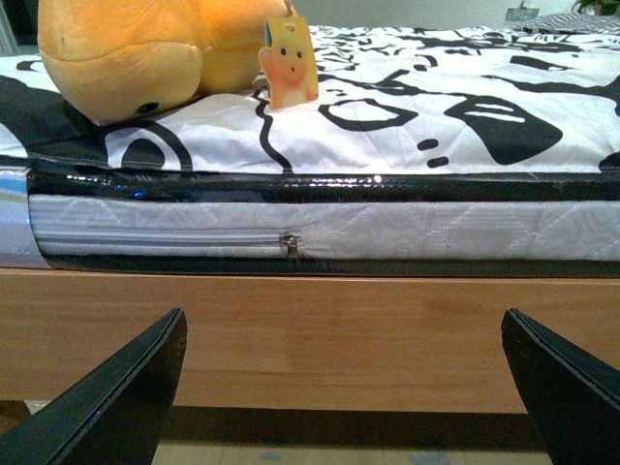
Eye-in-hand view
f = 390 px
whats the distance gripper tips -> the tag
Reply in plain English. 25cm from the fingertips.
Left or right of the gripper: the plush located at 123,58? Reply in plain English. It's left for the plush located at 123,58.
The plush located at 123,58: still ahead of the fingertips after they advance 10cm in the direction they face? yep
